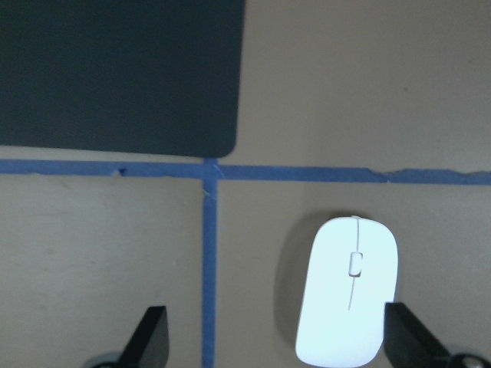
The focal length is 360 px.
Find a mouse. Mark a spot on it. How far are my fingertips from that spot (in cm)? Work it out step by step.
Where the fingertips would meet: pixel (273, 312), depth: about 16.0 cm
Mouse: pixel (348, 291), depth: about 22.7 cm
Ahead = object depth - fingertip depth = 22.7 - 16.0 = 6.7 cm
Right of the fingertips: about 5.3 cm
Down from the fingertips: about 1.1 cm
Straight-line distance = sqrt(ahead^2 + right^2 + down^2) = sqrt(6.7^2 + 5.3^2 + 1.1^2) = 8.6 cm
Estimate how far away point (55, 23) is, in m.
0.210
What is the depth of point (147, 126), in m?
0.224
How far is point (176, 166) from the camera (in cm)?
23.2
